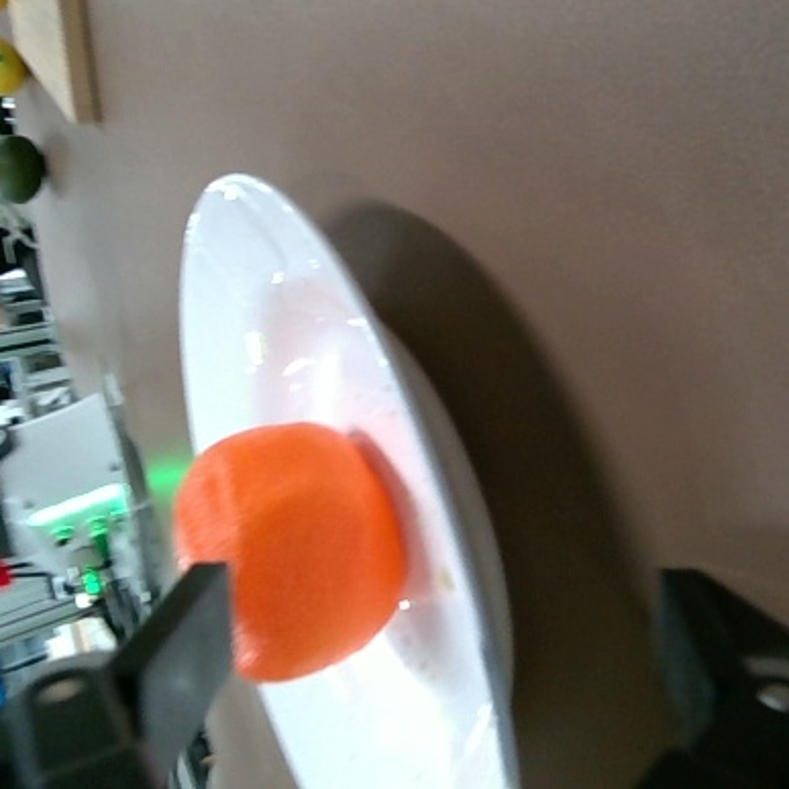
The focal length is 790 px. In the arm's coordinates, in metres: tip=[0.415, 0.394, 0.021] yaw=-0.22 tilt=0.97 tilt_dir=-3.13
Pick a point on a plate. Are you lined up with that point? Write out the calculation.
Plate: pixel (282, 339)
Going straight down, the gripper lands at: (496, 569)
Error right in the image ≈ -0.116 m
Error up in the image ≈ 0.020 m
Image right, in the arm's axes = (cos(yaw), sin(yaw)) = (cos(-0.22), sin(-0.22)) = (0.976, -0.218)
Image up, in the arm's axes = (-sin(yaw), cos(yaw)) = (0.218, 0.976)
Move = error right × image right + error up × image up = -0.116 × (0.976, -0.218) + 0.020 × (0.218, 0.976) = (-0.109, 0.045) m
Goal = tip + move = (0.415, 0.394) + (-0.109, 0.045) = (0.306, 0.439) m
Length of the move = √((-0.109)² + 0.045²) = 0.118 m
Lined up (within 0.02 m)? 0.118 ≥ 0.02, so no
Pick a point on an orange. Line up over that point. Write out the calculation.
Orange: pixel (282, 502)
Going straight down, the gripper lands at: (496, 569)
Error right in the image ≈ -0.061 m
Error up in the image ≈ -0.004 m
Image right, in the arm's axes = (cos(yaw), sin(yaw)) = (cos(-0.22), sin(-0.22)) = (0.976, -0.218)
Image up, in the arm's axes = (-sin(yaw), cos(yaw)) = (0.218, 0.976)
Move = error right × image right + error up × image up = -0.061 × (0.976, -0.218) + (-0.004) × (0.218, 0.976) = (-0.060, 0.009) m
Goal = tip + move = (0.415, 0.394) + (-0.060, 0.009) = (0.355, 0.403) m
Length of the move = √((-0.060)² + 0.009²) = 0.061 m
Lined up to begin with (within 0.02 m)? 0.061 ≥ 0.02, so no
